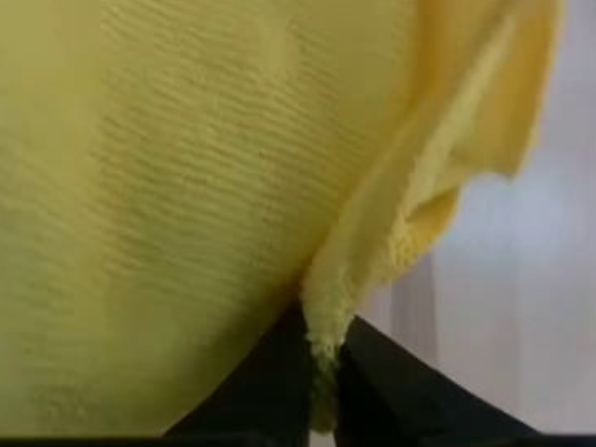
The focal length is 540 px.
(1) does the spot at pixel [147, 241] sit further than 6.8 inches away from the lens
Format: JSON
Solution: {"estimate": false}
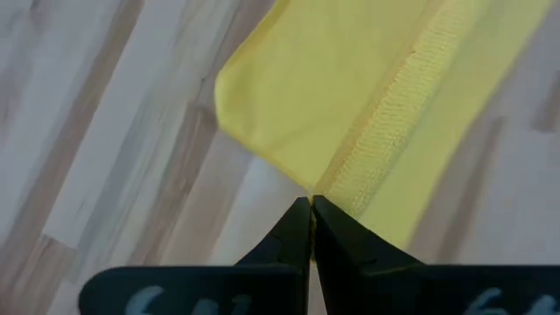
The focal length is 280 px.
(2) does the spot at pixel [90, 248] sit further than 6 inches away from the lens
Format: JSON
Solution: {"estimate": true}
